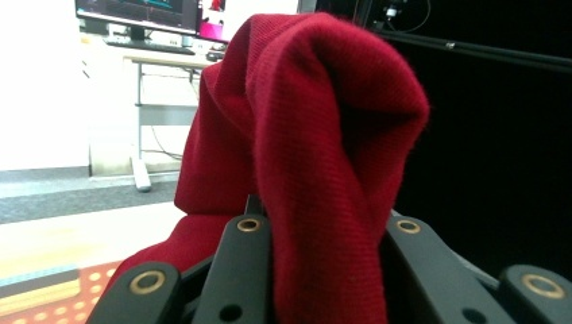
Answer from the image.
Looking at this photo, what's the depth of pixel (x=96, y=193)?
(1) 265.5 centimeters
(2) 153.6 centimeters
2
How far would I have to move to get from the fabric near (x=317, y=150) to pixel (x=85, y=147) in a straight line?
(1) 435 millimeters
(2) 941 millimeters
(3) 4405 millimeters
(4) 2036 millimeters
4
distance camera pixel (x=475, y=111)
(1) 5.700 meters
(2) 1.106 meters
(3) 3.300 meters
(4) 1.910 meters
2
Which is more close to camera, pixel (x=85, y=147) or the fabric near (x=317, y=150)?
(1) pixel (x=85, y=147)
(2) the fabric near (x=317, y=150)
2
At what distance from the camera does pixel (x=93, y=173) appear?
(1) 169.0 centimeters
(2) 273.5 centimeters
1
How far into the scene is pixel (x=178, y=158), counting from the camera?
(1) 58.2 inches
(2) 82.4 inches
2
